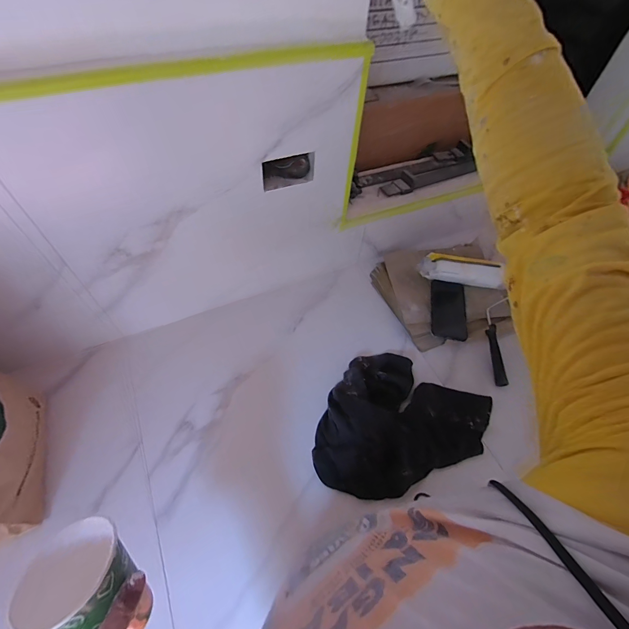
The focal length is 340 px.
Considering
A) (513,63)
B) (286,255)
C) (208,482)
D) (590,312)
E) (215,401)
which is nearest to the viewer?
(590,312)

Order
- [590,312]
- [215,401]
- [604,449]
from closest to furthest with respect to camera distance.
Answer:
[604,449] → [590,312] → [215,401]

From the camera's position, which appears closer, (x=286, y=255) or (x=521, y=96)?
(x=521, y=96)

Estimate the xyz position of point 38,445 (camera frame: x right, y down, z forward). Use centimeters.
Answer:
(-48.5, 23.0, 59.1)

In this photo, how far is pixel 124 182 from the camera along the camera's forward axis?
63.8cm

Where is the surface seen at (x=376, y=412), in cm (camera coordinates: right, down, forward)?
(11.6, 18.4, 62.9)

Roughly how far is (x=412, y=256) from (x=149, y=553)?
867 mm

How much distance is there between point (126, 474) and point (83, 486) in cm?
7.0

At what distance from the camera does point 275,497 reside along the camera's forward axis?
0.601m

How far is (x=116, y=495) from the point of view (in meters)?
0.597

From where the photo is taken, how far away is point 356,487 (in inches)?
23.74

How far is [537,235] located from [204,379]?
0.715 meters

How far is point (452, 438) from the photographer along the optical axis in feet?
2.202

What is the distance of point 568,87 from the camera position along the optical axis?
0.867 ft

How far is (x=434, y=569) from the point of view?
21.0cm

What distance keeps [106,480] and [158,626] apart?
0.816 ft

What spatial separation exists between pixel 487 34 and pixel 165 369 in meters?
0.761

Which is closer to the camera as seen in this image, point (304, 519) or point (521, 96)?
point (521, 96)

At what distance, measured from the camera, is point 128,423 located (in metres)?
0.676

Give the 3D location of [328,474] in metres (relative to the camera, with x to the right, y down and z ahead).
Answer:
(0.025, 0.291, 0.612)

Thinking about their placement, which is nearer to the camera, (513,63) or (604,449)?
(604,449)

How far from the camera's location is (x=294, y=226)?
87.3 centimetres

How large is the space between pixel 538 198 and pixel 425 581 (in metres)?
0.287
